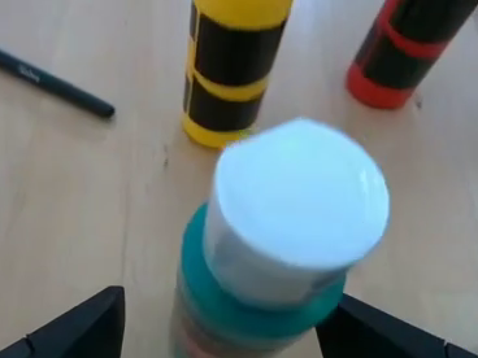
As the wrist camera sees it, which direction, right or left, takes the gripper away from contact with the thin dark paintbrush?
right
To nudge the thin dark paintbrush with the gripper, which way should the gripper head, right or left, from the camera's view?
left
